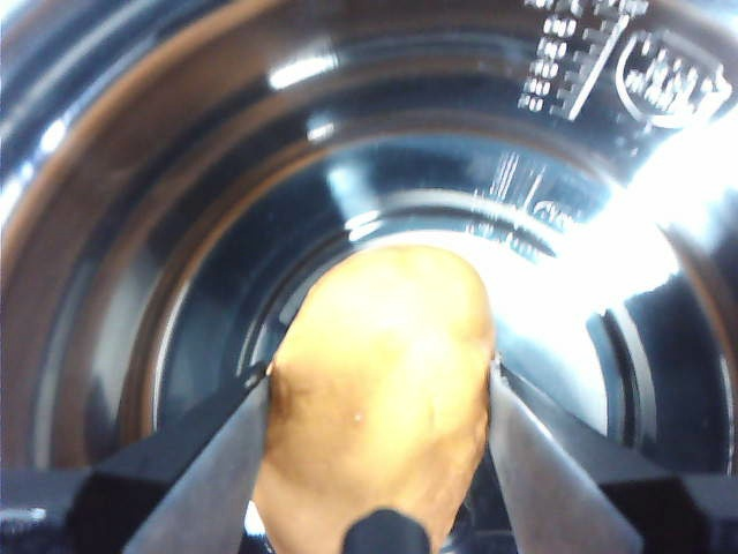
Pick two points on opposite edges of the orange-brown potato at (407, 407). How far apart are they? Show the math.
True size ≈ 5.5 cm
Edge pixels: (272, 388), (487, 419)
Apparent size = √((487 − 272)² + (419 − 388)²) = 217 px
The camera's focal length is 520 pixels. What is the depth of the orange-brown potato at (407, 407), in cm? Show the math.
Depth = focal length × true size ÷ apparent size = 520 × 5.5 ÷ 217 = 13.2 cm
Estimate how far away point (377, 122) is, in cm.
16.9
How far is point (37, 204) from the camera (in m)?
0.121
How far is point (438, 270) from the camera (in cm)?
13.6
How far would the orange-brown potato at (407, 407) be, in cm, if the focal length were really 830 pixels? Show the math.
Depth = focal length × true size ÷ apparent size = 830 × 5.5 ÷ 217 = 21.0 cm
